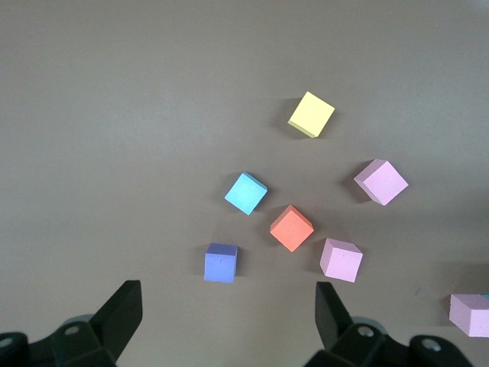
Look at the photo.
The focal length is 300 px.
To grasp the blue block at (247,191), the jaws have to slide right.
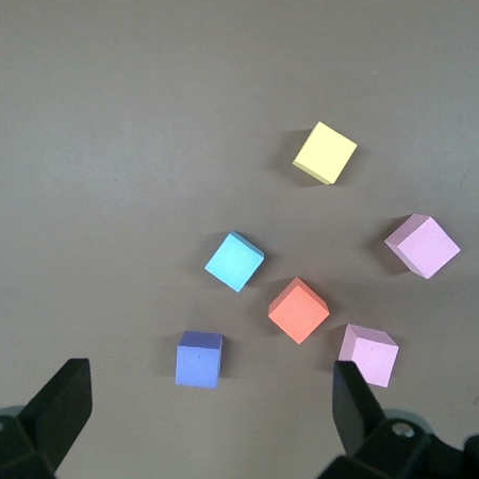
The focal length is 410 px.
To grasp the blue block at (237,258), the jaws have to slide right.
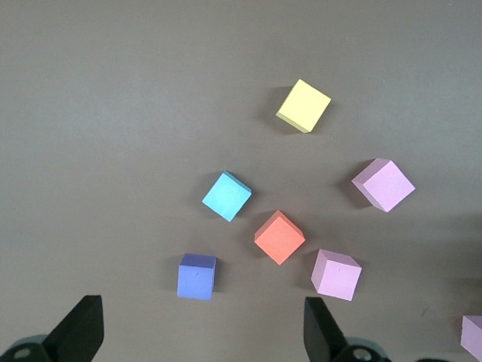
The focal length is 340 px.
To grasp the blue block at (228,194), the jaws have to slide right.
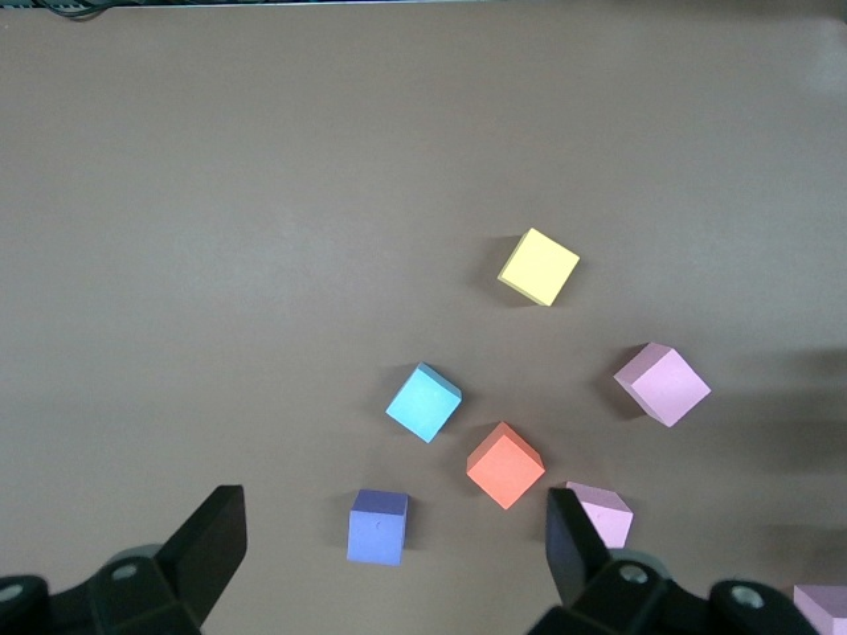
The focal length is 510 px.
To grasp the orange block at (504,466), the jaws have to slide right.
